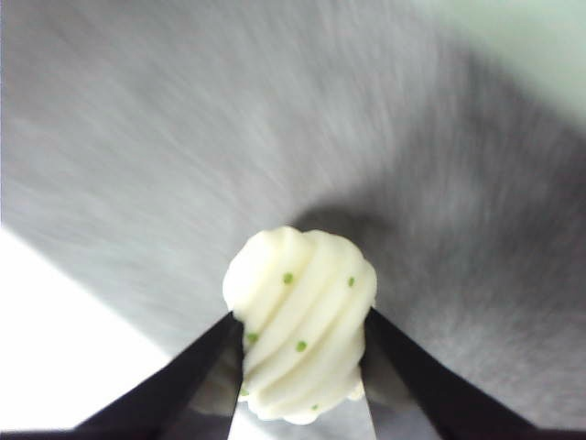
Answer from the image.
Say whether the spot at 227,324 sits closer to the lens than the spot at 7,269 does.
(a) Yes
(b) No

(a) Yes

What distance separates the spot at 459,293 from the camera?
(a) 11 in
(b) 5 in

(b) 5 in

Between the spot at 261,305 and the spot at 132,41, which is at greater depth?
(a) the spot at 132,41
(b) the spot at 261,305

(a) the spot at 132,41

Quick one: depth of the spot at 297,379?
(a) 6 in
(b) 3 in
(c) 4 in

(c) 4 in

